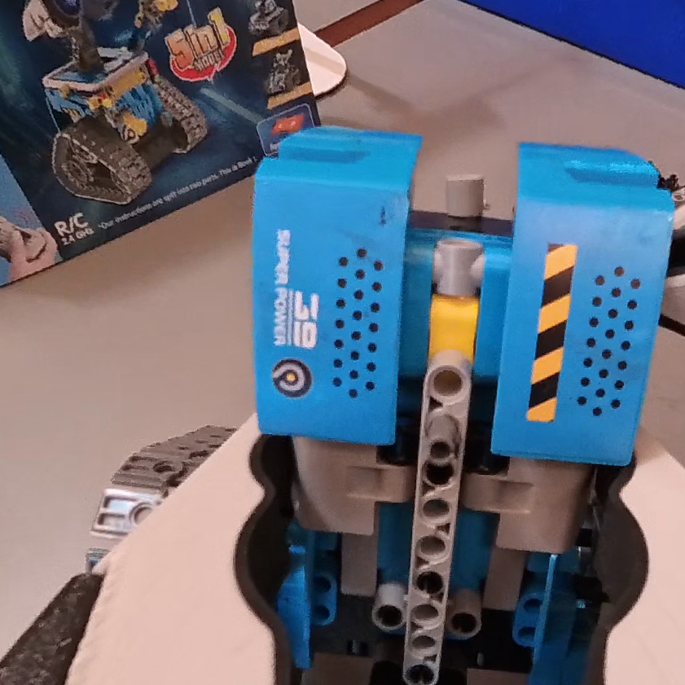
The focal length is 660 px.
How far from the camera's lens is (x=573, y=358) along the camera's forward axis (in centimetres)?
10.2

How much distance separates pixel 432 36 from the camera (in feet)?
1.520

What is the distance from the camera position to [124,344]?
0.992 feet

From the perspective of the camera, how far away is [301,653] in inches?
5.06

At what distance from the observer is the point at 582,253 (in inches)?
3.97

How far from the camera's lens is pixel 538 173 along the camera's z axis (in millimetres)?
110

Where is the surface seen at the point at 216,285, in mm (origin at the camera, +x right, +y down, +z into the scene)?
(-53, -20, 323)

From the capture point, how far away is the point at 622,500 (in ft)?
0.314

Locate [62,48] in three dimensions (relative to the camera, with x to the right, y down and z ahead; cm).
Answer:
(-10.3, -10.7, 30.7)

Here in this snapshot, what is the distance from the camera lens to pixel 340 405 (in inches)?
4.37

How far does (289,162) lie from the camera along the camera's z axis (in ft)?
0.377
